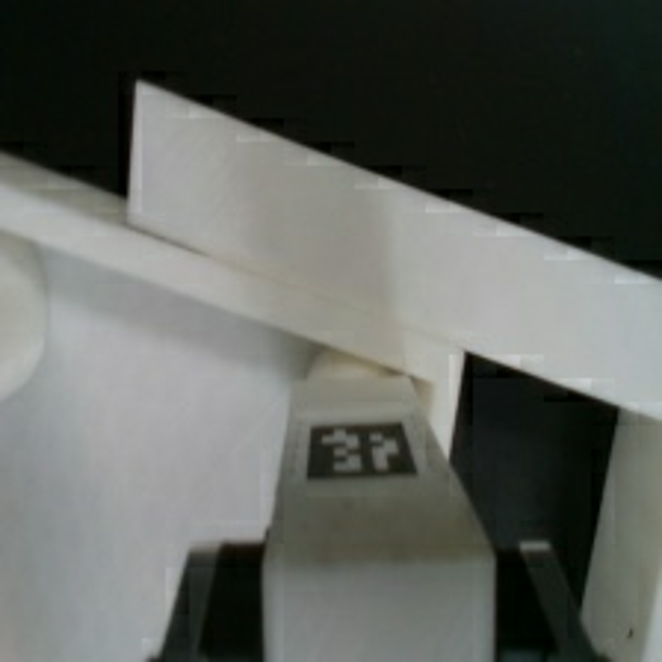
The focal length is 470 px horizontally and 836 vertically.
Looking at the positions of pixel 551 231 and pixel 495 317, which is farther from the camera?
pixel 551 231

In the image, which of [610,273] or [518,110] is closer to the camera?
[610,273]

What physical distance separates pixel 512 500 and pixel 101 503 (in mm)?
138

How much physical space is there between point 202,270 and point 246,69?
4.3 centimetres

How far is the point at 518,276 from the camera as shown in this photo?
0.122 m

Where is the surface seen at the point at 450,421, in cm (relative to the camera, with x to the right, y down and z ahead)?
(3.1, 1.4, 12.5)

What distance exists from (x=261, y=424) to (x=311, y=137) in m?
0.054

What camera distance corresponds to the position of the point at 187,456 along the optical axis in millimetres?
154

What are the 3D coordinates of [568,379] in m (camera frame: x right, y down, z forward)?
(0.062, 0.008, 0.125)

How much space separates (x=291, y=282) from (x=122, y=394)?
67 millimetres

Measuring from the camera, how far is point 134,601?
160 millimetres

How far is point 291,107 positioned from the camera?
0.145 metres

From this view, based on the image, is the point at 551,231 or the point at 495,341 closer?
the point at 495,341

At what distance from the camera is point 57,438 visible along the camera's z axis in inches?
6.06

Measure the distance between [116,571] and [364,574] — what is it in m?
0.129

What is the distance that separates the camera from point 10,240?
0.447 feet

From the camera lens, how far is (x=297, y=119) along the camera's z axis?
14.5 cm

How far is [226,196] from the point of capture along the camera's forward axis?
120 millimetres

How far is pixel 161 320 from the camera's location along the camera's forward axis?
149mm

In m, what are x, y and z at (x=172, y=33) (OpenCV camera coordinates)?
(-0.049, -0.050, 0.142)

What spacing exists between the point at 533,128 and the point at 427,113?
33 millimetres
